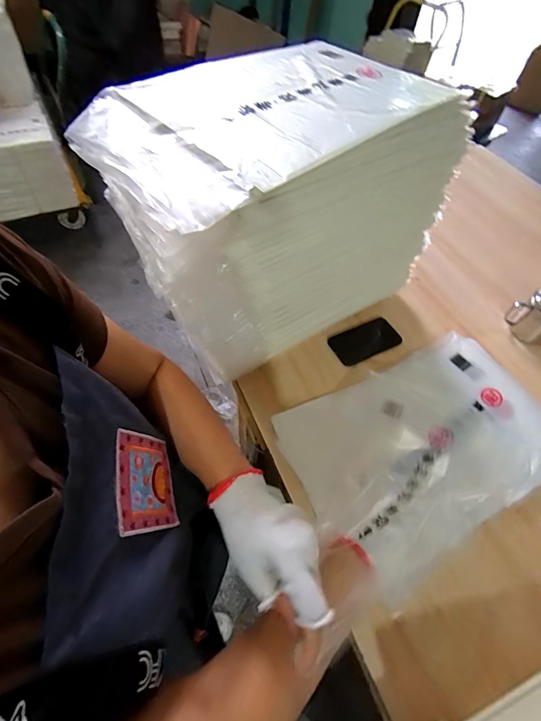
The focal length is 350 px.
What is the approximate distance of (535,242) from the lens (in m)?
0.964

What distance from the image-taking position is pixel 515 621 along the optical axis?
479mm

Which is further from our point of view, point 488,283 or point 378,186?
point 488,283

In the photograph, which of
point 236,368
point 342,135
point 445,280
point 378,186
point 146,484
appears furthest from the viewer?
point 445,280

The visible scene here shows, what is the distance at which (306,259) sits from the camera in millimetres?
488

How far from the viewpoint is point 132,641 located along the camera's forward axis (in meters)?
0.221

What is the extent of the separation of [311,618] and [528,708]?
34.5cm

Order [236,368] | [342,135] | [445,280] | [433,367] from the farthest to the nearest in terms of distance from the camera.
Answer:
[445,280] > [433,367] > [236,368] > [342,135]

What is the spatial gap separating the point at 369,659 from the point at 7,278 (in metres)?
0.573

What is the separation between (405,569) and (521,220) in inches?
40.75

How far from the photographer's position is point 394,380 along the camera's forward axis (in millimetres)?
643

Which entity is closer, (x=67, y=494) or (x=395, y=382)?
(x=67, y=494)

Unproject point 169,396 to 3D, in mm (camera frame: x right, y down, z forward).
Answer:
(-115, 41, 398)

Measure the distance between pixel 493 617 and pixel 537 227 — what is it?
39.22 inches

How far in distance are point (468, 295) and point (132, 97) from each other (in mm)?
804

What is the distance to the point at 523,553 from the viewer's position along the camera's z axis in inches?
20.89

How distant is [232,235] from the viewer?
383 millimetres

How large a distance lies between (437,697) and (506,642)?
4.68 inches

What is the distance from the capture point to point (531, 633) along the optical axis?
471 mm

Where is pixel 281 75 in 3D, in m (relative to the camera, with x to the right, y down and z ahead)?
(0.014, -0.387, 0.475)

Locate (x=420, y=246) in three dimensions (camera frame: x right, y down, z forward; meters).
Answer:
(0.296, -0.224, 0.689)

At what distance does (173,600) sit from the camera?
273mm

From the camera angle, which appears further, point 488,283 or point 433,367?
point 488,283
